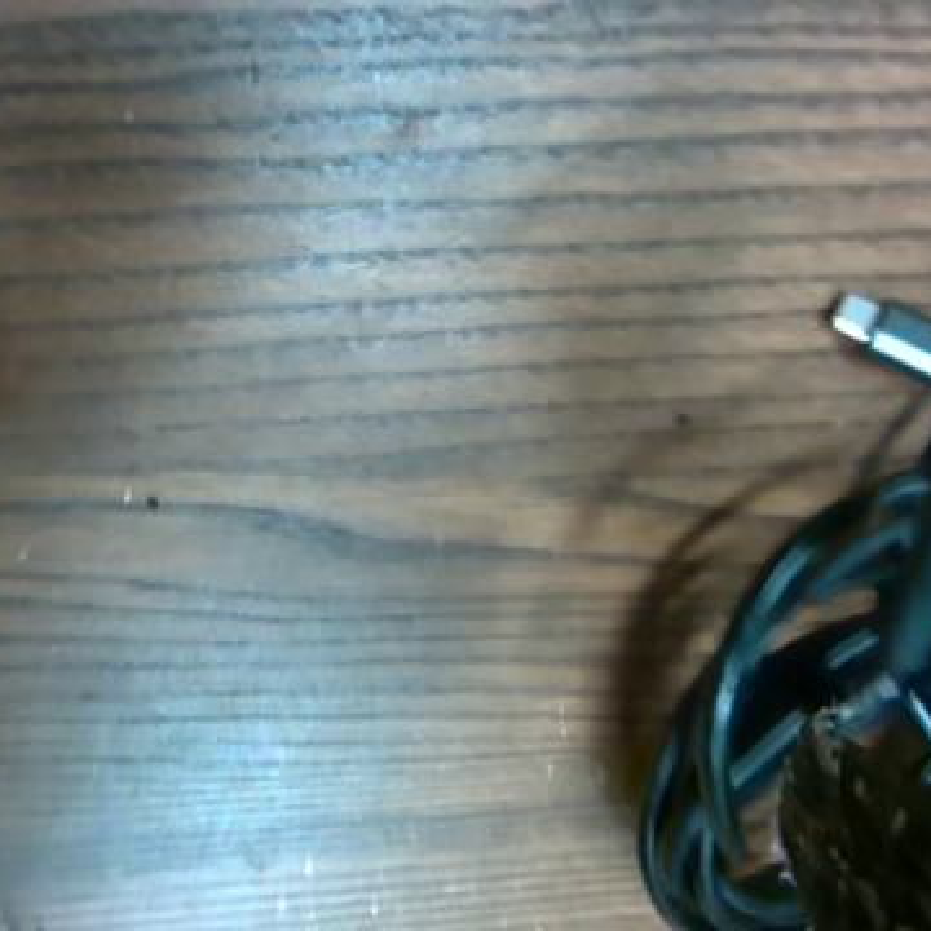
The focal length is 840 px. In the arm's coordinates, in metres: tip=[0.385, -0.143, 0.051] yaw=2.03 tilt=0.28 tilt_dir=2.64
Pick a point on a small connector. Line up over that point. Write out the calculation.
Small connector: pixel (903, 334)
Going straight down, the gripper lands at: (305, 562)
Gap right in the image ≈ 0.117 m
Gap up in the image ≈ 0.038 m
Image right, in the arm's axes = (cos(yaw), sin(yaw)) = (cos(2.03), sin(2.03)) = (-0.443, 0.896)
Image up, in the arm's axes = (-sin(yaw), cos(yaw)) = (-0.896, -0.443)
Move = gap right × image right + gap up × image up = 0.117 × (-0.443, 0.896) + 0.038 × (-0.896, -0.443) = (-0.086, 0.088) m
Goal = tip + move = (0.385, -0.143) + (-0.086, 0.088) = (0.299, -0.055) m
Length of the move = √((-0.086)² + 0.088²) = 0.123 m
Lined up already (within 0.02 m)? 0.123 ≥ 0.02, so no
